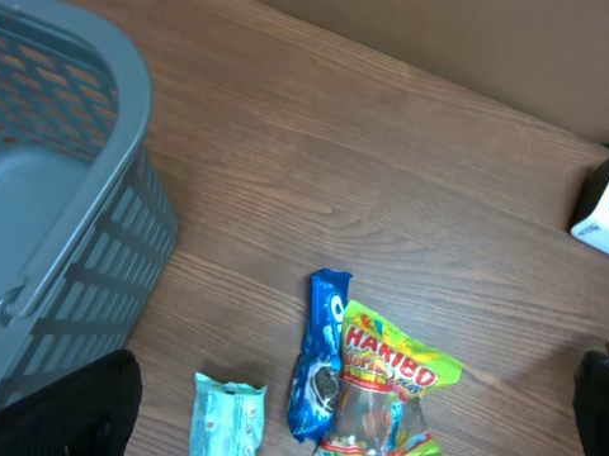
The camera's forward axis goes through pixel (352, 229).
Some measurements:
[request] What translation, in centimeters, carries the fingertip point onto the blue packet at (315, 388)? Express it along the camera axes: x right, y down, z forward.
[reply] (-3.9, 13.6, 34.6)
